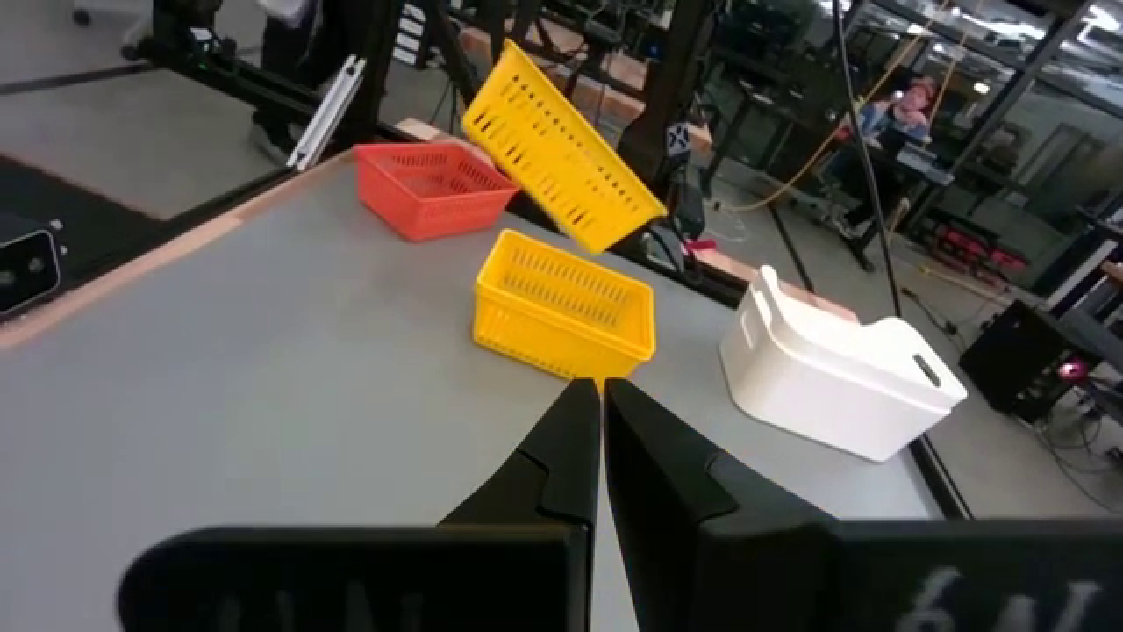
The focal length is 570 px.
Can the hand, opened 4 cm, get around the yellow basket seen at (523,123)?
No
